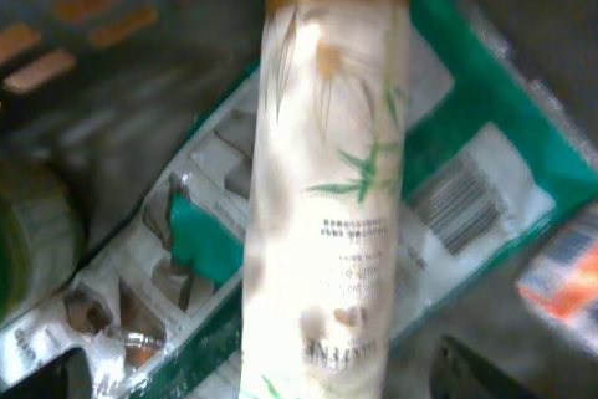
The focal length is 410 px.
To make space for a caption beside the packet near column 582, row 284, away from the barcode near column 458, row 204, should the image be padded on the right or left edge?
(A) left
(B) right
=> (B)
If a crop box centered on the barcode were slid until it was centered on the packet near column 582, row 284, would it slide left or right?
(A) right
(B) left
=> (A)
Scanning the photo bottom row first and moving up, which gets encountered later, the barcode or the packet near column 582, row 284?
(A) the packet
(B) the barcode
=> (B)
